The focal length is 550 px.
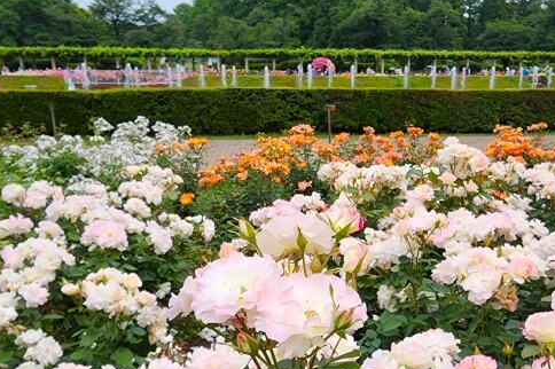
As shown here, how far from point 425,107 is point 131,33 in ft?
153

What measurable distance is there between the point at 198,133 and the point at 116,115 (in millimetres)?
1963

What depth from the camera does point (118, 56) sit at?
99.0 feet

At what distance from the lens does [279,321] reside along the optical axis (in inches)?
29.4

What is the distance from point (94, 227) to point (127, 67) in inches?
757

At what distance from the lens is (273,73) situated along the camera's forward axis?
2430cm

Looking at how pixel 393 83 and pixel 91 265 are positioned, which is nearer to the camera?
pixel 91 265

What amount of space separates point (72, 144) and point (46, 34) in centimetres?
4775

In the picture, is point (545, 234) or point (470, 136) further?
point (470, 136)

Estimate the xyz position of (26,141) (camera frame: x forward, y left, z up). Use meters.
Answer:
(9.81, 4.45, 0.76)

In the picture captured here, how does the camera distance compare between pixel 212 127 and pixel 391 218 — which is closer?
pixel 391 218

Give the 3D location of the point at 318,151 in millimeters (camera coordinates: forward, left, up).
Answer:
(5508, -409, 327)

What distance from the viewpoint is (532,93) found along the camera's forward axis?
13.8 m

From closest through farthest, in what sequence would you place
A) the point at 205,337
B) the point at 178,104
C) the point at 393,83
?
1. the point at 205,337
2. the point at 178,104
3. the point at 393,83

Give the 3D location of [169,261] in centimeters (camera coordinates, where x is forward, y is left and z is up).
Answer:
(291, 58, -41)

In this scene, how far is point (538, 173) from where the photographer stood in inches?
124

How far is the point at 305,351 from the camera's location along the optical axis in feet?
2.48

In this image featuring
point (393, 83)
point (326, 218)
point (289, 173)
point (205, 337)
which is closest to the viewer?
point (326, 218)

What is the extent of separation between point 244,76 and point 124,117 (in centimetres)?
997

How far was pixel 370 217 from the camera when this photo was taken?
285cm

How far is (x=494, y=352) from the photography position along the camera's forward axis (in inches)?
65.4

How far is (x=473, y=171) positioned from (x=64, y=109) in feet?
37.9

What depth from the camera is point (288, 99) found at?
13.5 meters
